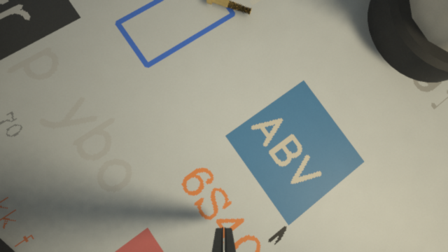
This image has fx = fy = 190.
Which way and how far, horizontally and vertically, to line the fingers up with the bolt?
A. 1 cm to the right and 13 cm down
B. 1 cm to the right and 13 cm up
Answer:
B
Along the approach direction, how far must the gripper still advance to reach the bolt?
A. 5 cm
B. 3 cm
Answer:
A
